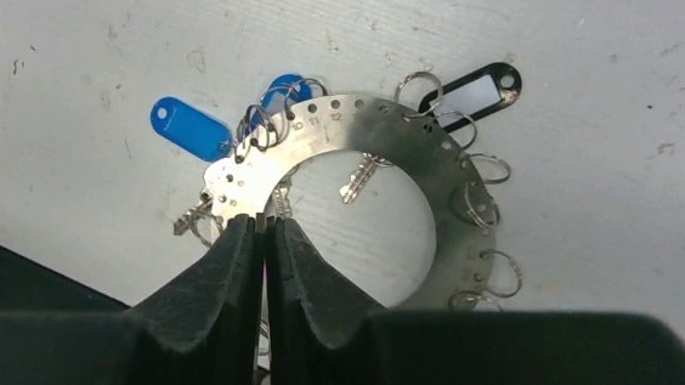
Q: Measured only along the gripper's pointing direction, how far away from the fingertips is the blue tag at (181,123) in mm? A rough figure will do.
A: 116 millimeters
Q: How far is the silver key at (372,163) from the end effector fingertips in mm? A rough figure will do.
A: 127 millimeters
Q: How should I move, left or right, to get my gripper in line with the blue tag at (181,123)?
A: Left
